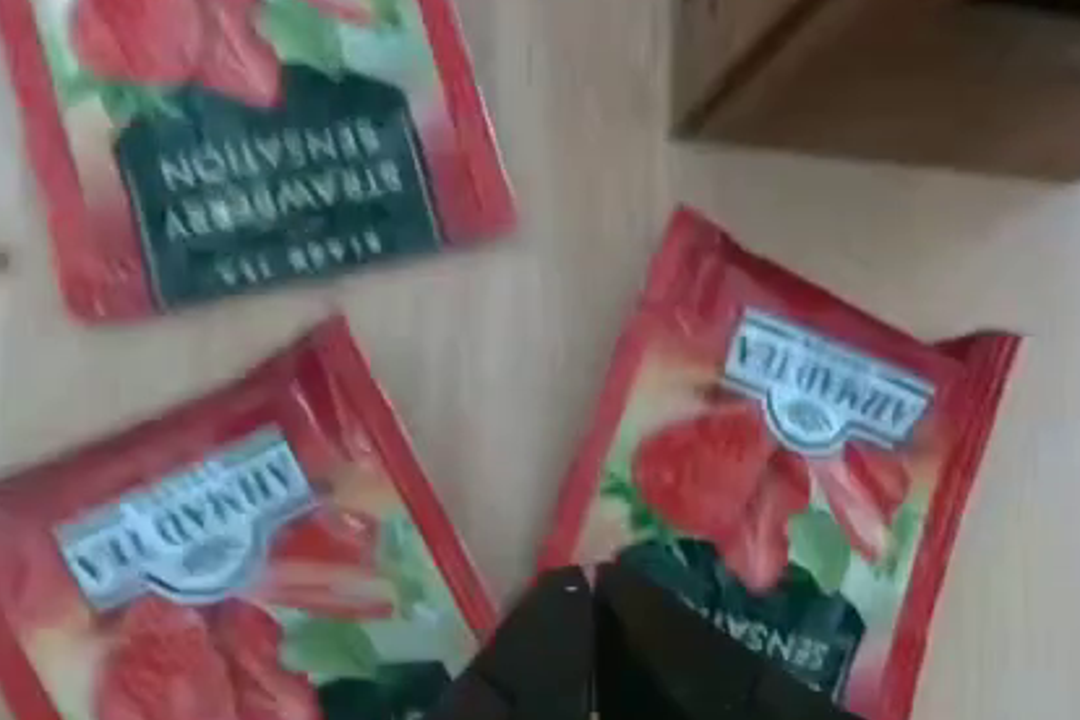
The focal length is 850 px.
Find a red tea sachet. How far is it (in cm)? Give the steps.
Position in the image: (262, 144)
Edges: (30, 145), (467, 55)
Size in the image = sqrt((467 - 30)**2 + (145 - 55)**2) = 446 px
Real size ~ 6.4 cm
Depth = focal length * real size / size in the image = 850 * 6.4 / 446 = 12.2 cm
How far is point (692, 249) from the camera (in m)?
0.13
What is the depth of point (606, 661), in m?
0.09
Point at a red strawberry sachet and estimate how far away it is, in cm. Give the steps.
Position in the image: (210, 583)
Edges: (7, 698), (440, 504)
Size in the image = sqrt((440 - 7)**2 + (698 - 504)**2) = 474 px
Real size ~ 6.3 cm
Depth = focal length * real size / size in the image = 850 * 6.3 / 474 = 11.3 cm
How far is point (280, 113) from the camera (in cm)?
12.2
